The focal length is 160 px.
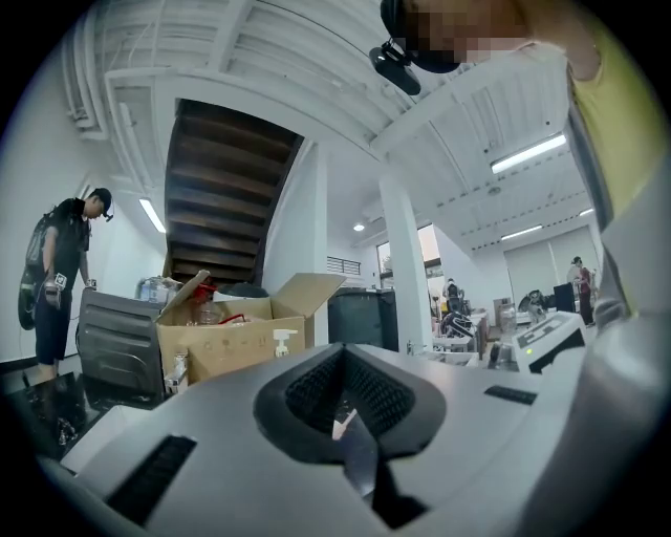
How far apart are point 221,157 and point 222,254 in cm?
128.3

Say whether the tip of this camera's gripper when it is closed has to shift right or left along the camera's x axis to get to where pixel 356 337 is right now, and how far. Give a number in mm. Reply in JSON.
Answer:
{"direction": "right", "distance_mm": 138}

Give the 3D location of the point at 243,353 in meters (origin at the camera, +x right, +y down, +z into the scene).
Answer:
(-0.312, 0.290, 0.443)

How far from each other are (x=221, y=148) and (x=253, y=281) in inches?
72.62

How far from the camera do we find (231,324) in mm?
447

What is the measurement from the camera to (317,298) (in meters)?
0.682

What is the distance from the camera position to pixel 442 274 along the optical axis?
5.516m

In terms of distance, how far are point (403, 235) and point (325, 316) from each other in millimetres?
1048

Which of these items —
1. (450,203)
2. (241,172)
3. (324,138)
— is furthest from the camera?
(450,203)

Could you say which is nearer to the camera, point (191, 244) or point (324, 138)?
point (324, 138)

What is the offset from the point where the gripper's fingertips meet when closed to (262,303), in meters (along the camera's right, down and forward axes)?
(-0.509, 0.192, 0.878)

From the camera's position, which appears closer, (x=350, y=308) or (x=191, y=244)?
(x=350, y=308)

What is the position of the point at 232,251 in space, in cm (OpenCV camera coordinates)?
(-144.2, -21.9, 193.2)

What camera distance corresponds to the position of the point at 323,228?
1078 millimetres

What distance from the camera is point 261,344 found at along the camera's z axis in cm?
48.1

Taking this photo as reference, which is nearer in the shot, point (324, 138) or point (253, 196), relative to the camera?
point (324, 138)

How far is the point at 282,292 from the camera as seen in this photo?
3.251ft

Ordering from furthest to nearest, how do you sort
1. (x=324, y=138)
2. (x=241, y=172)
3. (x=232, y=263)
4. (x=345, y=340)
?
(x=232, y=263)
(x=241, y=172)
(x=324, y=138)
(x=345, y=340)

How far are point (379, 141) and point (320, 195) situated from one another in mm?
1040

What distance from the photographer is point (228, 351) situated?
418mm

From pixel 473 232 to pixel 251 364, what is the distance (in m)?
5.267

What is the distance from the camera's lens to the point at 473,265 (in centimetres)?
471.8

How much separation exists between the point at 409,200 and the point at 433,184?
99.4 cm

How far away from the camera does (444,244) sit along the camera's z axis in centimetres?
564.8

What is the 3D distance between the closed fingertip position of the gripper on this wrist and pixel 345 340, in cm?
106.4

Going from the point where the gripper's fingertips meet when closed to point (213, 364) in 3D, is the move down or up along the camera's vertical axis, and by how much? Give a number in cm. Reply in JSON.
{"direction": "down", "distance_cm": 26.2}

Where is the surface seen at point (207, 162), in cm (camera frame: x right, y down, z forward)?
(-132.2, -106.8, 115.4)
